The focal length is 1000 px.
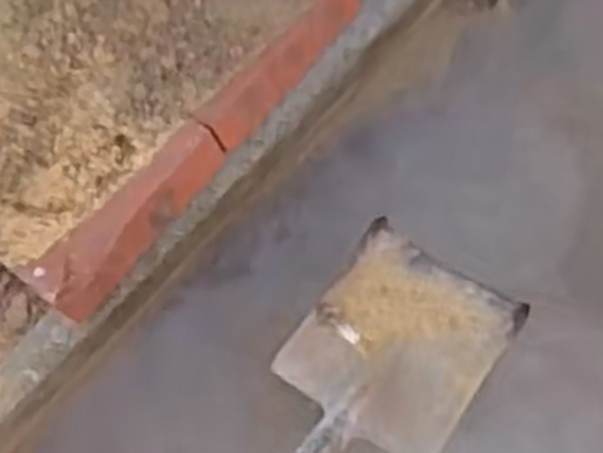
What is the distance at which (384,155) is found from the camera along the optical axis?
137.2cm

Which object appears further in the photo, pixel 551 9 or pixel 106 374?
pixel 551 9

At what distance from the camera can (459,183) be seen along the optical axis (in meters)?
1.383

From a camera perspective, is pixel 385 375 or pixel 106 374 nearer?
pixel 385 375

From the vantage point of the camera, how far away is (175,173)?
102.2 cm

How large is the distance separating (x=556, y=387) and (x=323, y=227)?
0.354 m

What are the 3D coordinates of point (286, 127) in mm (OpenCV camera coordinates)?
(-17, -112, 1125)

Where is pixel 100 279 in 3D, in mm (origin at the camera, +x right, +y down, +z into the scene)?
(-202, 52, 1007)

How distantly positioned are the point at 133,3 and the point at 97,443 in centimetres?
54.3

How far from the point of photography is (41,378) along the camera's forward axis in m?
1.020

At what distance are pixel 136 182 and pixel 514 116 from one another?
2.029 ft

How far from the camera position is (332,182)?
4.441ft

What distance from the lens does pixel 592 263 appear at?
136.2cm

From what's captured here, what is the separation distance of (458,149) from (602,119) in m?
0.203

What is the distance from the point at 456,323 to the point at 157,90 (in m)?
0.406

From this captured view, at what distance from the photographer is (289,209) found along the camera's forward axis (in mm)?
1340

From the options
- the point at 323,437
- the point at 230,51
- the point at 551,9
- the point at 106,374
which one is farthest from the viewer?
the point at 551,9

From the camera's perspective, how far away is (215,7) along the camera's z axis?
1.073 meters

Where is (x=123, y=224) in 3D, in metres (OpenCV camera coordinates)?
(-0.179, -0.003, 1.003)

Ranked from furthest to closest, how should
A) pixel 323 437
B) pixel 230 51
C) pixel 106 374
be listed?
1. pixel 106 374
2. pixel 230 51
3. pixel 323 437

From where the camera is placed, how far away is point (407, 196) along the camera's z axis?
1372mm

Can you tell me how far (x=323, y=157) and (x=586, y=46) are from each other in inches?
16.08

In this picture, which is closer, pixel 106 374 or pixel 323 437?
pixel 323 437
